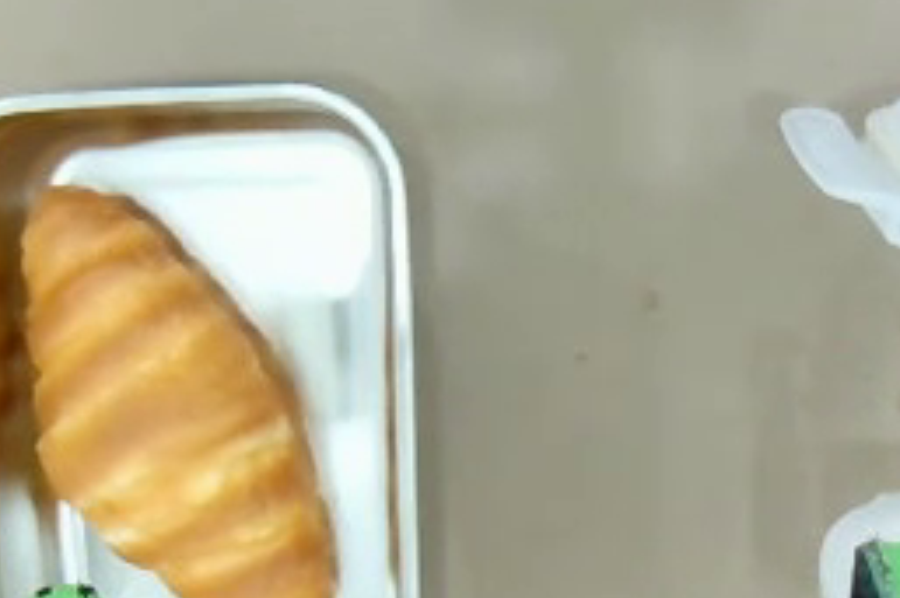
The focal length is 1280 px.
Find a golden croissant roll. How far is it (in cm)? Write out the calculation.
Position in the image: (169, 424)
Edge pixels: (41, 451), (288, 383)
Span in the image = sqrt((288 - 41)^2 + (451 - 383)^2) = 256 px
True span ≈ 7.1 cm
Distance from the camera = focal length * true span / span in the image = 1280 * 7.1 / 256 = 35.5 cm
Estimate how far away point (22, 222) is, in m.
0.354
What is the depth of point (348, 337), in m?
0.367
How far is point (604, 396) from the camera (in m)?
0.366
